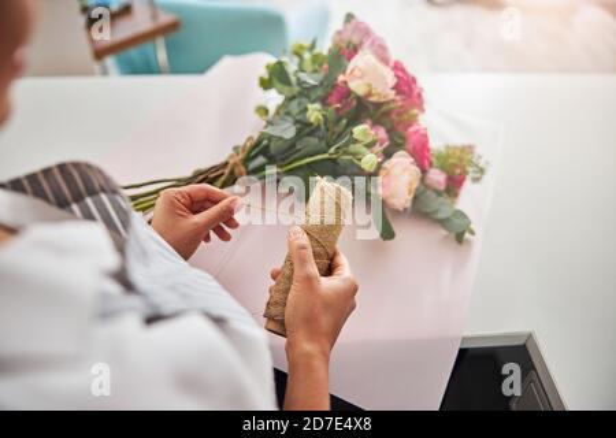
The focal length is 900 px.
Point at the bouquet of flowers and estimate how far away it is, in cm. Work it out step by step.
Location: (347, 132)
Edge pixels: (125, 186), (472, 148)
Size in the image = √((472 − 125)² + (186 − 148)²) = 349 px
Real size ≈ 43.5 cm
Distance from the camera = focal length × real size ÷ size in the image = 900 × 43.5 ÷ 349 = 112.2 cm
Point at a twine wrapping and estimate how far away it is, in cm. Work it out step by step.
Location: (321, 241)
Edge pixels: (270, 330), (341, 186)
Size in the image = √((341 − 270)² + (330 − 186)²) = 161 px
Real size ≈ 17.4 cm
Distance from the camera = focal length × real size ÷ size in the image = 900 × 17.4 ÷ 161 = 97.3 cm
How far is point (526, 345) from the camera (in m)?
1.047
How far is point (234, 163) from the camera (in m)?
1.097
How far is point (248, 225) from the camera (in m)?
1.041
